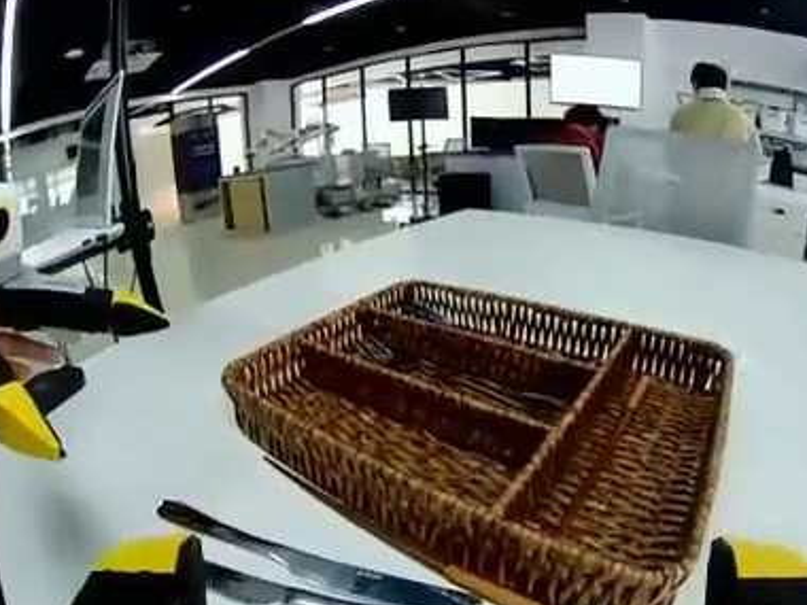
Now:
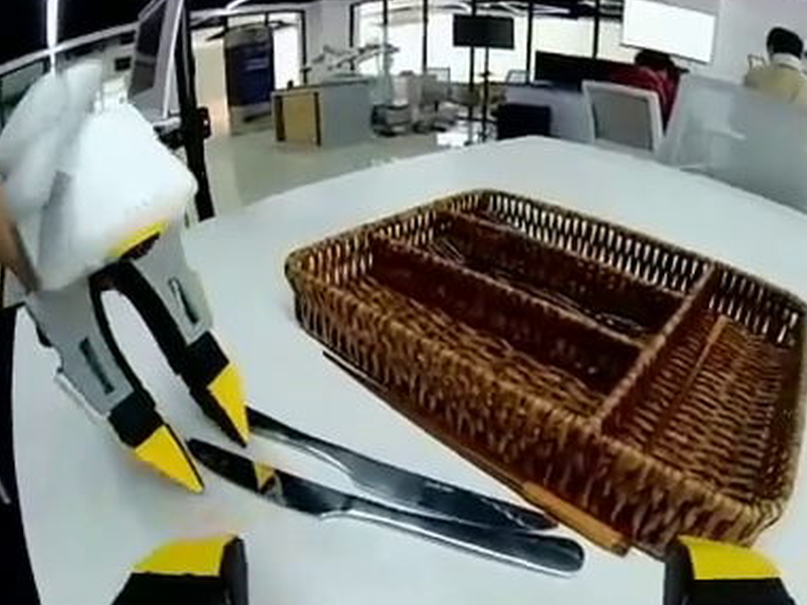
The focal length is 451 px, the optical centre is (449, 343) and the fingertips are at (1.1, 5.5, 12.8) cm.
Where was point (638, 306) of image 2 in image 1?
[557, 381]
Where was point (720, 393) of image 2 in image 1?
[642, 455]
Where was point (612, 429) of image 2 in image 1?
[522, 510]
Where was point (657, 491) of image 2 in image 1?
[561, 566]
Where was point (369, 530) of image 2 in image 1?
out of view
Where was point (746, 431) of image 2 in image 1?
[670, 489]
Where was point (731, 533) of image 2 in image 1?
[640, 596]
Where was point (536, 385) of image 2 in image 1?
[456, 472]
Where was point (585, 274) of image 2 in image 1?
[503, 357]
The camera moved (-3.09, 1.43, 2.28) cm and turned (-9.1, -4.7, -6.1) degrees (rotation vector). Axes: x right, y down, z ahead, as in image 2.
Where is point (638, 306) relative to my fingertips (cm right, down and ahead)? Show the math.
Match in image 1: (557, 381)
Lens distortion: too large to triangulate
Depth by eye: about 31.5 cm
Right of the camera: about 14.1 cm
Down from the camera: about -2.8 cm
From the fingertips = (right, down, depth) - fingertips = (14.1, -2.8, 31.5) - (1.1, 5.5, 12.8) = (13.0, -8.3, 18.7) cm
Between the fingers? no
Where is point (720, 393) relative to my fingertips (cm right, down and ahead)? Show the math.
Match in image 1: (642, 455)
Lens distortion: too large to triangulate
Depth by eye: about 26.4 cm
Right of the camera: about 18.4 cm
Down from the camera: about 3.4 cm
From the fingertips = (right, down, depth) - fingertips = (18.4, 3.4, 26.4) - (1.1, 5.5, 12.8) = (17.3, -2.1, 13.6) cm
Between the fingers? no
